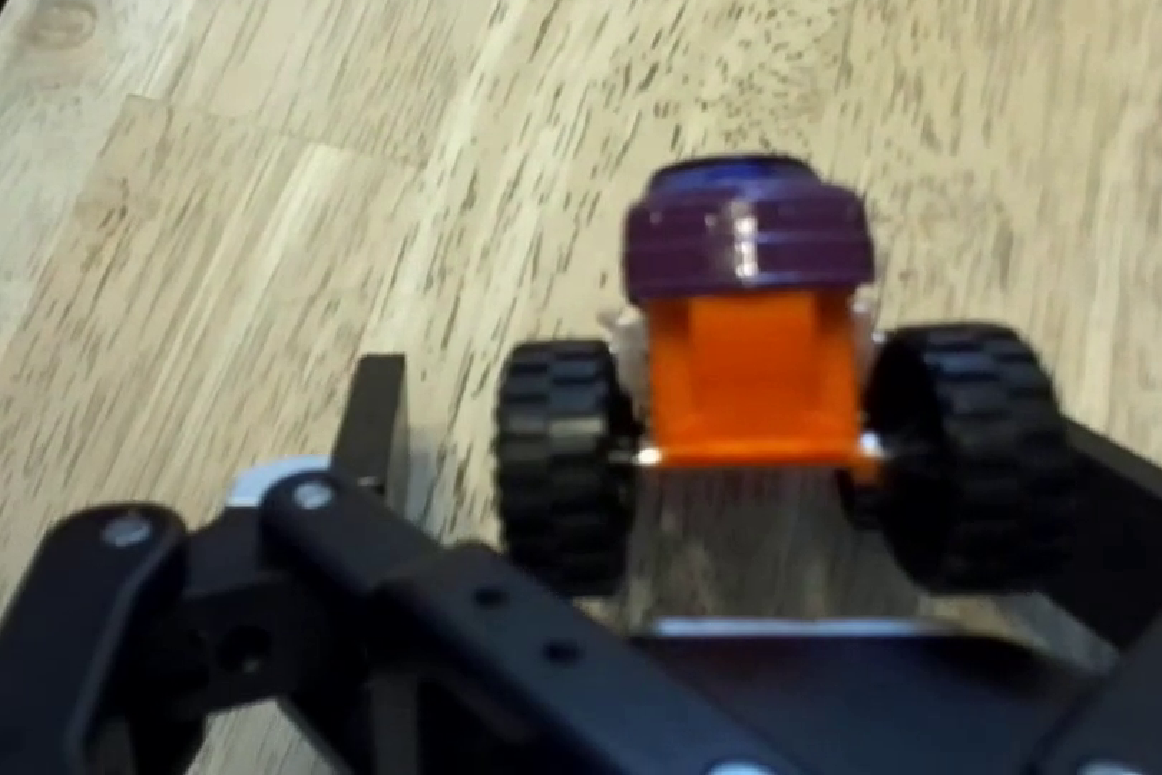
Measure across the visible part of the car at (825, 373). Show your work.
Physical size ≈ 5.7 cm
Opposite edges: (499, 377), (1045, 371)
Size in pixels = √((1045 - 499)² + (377 - 371)²) = 546 px
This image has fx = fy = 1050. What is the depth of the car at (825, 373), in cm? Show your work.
Distance from the camera = focal length · physical size / size in pixels = 1050 · 5.7 / 546 = 11.0 cm
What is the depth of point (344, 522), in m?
0.111
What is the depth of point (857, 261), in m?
0.100
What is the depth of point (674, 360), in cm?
10.6
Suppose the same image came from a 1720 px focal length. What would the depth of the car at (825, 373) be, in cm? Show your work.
Distance from the camera = focal length · physical size / size in pixels = 1720 · 5.7 / 546 = 18.0 cm
